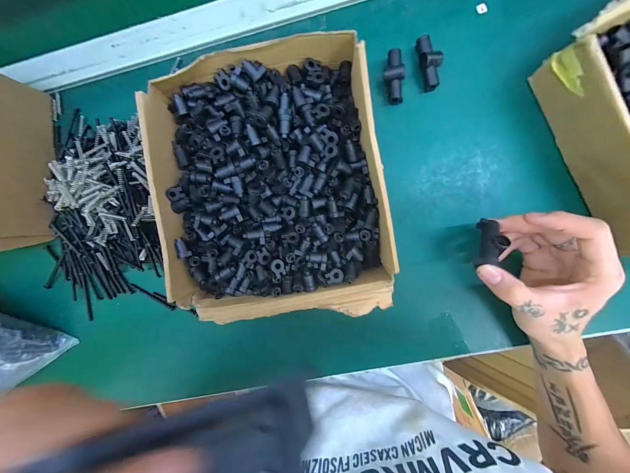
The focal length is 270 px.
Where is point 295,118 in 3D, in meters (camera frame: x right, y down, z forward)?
(-0.018, -0.109, 0.247)

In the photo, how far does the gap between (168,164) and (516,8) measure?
0.389 m

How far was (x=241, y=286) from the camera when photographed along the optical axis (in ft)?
0.884

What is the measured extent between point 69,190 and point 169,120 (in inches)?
5.11

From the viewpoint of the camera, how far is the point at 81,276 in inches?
12.72

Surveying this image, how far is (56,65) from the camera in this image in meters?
0.303

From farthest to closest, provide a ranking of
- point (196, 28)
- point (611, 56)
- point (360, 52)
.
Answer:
point (196, 28)
point (611, 56)
point (360, 52)

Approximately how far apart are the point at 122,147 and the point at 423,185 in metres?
0.336

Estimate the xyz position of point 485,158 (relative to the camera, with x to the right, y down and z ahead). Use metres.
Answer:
(0.181, -0.083, 0.284)

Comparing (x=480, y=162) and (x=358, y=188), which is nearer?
(x=358, y=188)

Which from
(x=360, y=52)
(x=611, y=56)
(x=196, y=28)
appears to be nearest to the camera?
(x=360, y=52)

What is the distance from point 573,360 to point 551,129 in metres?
0.221

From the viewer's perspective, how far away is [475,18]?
27.9 centimetres

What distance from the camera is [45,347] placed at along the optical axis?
32.2 centimetres

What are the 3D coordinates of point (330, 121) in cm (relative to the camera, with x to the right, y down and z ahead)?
(1.4, -10.7, 25.0)

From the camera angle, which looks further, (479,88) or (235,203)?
(479,88)

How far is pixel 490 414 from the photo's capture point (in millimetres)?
820

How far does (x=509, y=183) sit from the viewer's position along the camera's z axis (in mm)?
283

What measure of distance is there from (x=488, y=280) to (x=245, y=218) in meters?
0.219

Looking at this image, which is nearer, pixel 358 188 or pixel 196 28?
pixel 358 188

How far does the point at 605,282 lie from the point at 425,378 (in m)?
0.278

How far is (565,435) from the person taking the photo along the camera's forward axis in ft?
0.887

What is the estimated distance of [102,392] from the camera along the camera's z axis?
35.2cm
